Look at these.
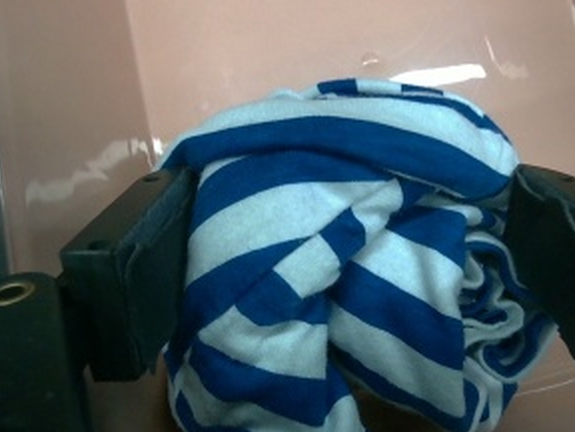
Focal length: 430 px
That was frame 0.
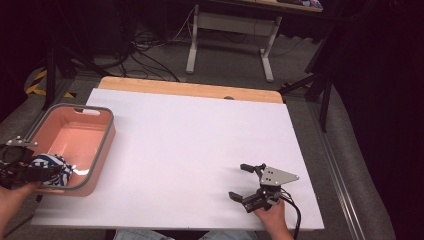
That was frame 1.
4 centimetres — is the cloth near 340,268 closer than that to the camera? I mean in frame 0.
nope
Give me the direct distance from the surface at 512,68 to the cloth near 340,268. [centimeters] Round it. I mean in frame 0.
13 centimetres
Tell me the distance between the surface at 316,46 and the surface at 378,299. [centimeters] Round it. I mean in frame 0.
12 centimetres
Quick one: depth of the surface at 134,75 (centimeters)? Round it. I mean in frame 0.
17 centimetres
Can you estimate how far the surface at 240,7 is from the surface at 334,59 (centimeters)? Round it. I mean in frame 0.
4 centimetres
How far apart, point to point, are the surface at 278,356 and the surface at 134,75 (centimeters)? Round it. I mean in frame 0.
13 centimetres
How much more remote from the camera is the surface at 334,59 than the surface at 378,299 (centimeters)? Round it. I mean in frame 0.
8 centimetres
